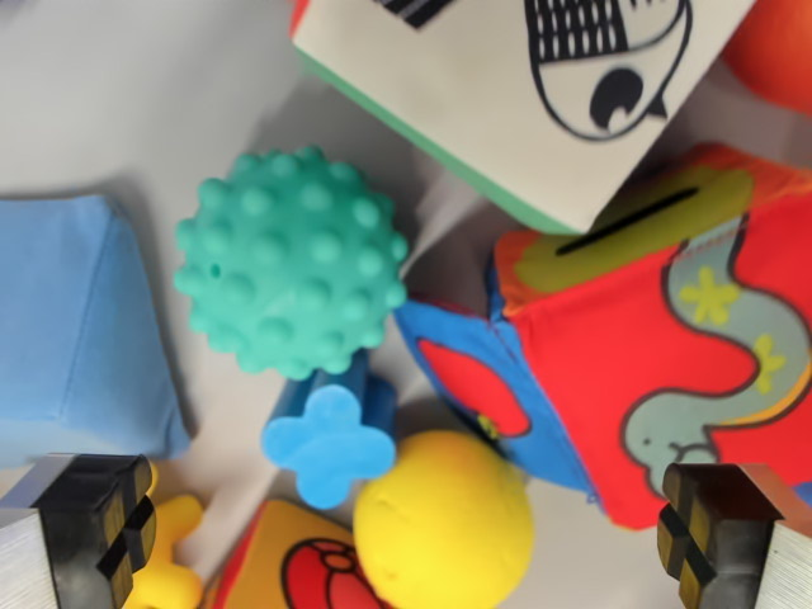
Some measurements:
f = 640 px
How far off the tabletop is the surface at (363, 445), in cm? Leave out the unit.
4
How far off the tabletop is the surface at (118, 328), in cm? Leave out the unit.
3
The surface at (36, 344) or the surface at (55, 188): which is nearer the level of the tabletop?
surface at (55, 188)
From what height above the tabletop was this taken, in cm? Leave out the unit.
22
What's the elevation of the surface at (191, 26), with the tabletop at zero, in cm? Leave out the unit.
0
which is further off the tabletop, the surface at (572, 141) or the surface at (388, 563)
surface at (572, 141)
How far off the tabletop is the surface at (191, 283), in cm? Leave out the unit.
6
